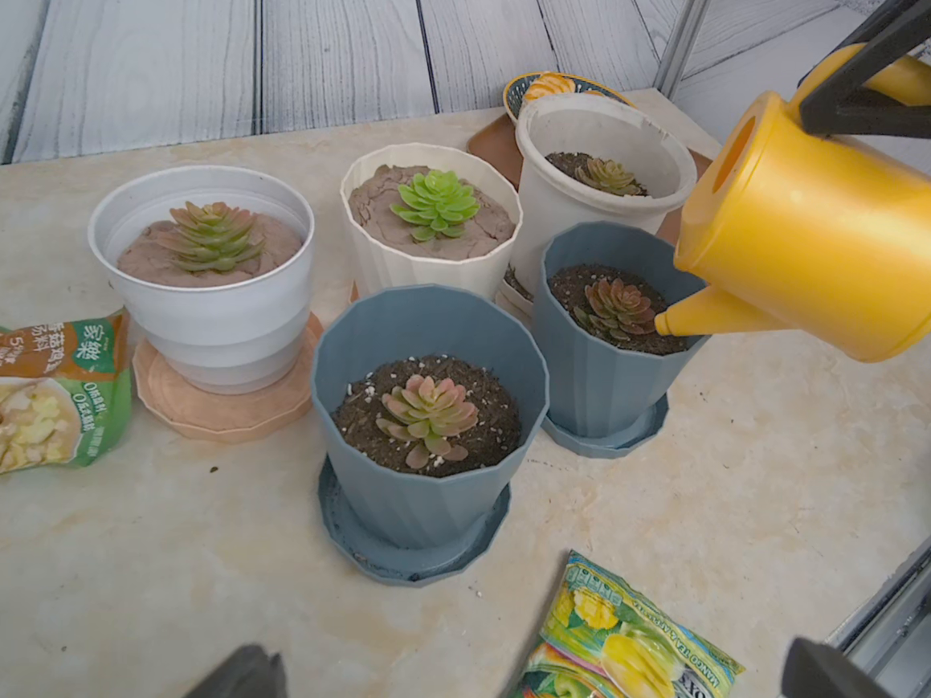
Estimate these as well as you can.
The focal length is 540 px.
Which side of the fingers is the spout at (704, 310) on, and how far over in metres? right by 0.113
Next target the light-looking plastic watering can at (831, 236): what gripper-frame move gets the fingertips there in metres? right by 0.147, then up by 0.020, then forward by 0.187
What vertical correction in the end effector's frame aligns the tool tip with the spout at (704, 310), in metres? down by 0.038
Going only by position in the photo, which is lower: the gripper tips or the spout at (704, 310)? the gripper tips
